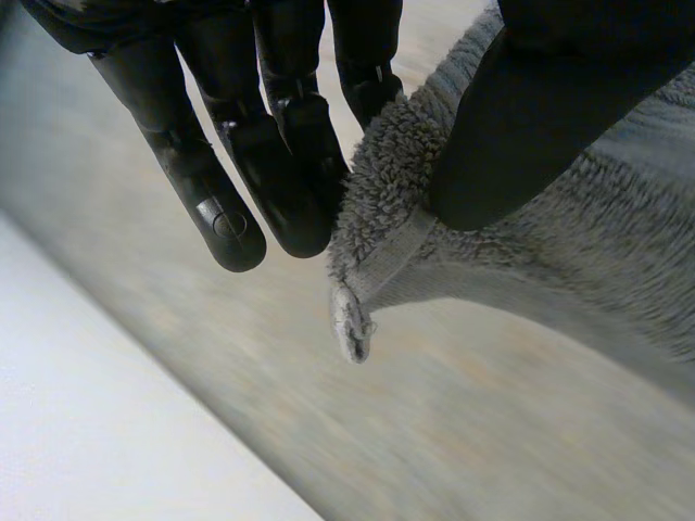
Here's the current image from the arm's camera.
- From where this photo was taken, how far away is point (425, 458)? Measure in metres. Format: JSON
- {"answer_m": 0.503}
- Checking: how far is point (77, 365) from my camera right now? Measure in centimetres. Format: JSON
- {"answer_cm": 72.0}
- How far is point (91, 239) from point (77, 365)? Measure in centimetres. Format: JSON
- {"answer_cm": 25.4}
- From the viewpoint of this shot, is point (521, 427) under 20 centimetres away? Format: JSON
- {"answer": false}
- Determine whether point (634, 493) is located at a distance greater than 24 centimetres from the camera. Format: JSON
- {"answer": true}
